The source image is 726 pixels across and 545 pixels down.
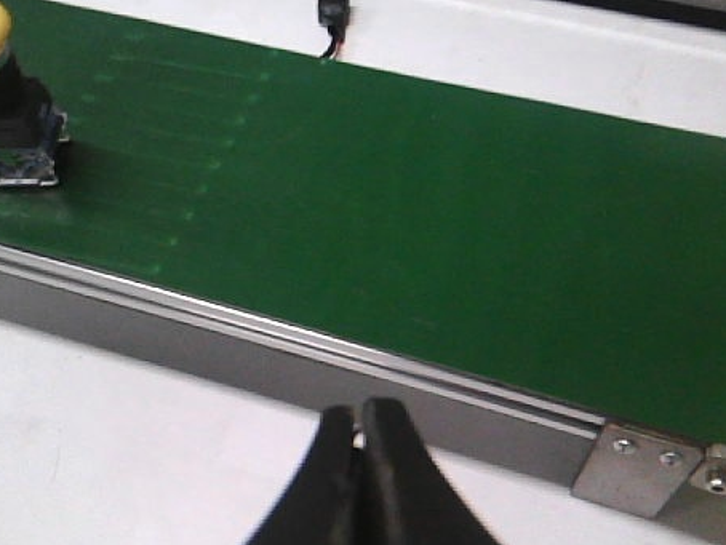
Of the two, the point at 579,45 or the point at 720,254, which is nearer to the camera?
the point at 720,254

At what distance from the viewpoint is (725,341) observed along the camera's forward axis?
0.291 metres

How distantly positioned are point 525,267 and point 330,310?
7.9 cm

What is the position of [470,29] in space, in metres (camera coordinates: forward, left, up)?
(0.502, -0.069, 0.156)

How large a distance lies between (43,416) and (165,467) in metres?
0.063

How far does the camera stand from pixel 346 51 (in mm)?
492

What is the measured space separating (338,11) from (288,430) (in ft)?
0.908

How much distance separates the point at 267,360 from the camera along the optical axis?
1.057 feet

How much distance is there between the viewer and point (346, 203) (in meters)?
0.331

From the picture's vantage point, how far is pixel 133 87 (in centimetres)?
37.3

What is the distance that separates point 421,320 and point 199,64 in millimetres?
178

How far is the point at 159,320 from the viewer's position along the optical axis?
1.056 ft

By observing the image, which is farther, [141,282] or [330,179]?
[330,179]

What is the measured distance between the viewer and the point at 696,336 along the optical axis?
0.292 metres

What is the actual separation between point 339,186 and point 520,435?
0.126 m

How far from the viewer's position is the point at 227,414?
0.355 metres

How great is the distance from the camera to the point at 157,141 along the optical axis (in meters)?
0.353

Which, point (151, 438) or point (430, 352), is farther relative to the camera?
point (151, 438)

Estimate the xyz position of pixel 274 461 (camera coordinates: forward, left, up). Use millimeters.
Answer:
(343, 38, -81)

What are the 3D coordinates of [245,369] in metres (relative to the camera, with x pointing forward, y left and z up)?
(0.339, 0.050, -0.042)

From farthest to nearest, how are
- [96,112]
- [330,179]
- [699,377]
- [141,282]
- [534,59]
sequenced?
[534,59] > [96,112] > [330,179] > [141,282] > [699,377]

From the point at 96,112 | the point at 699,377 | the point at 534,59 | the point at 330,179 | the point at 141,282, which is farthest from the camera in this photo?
the point at 534,59

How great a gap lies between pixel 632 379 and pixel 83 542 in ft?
0.736
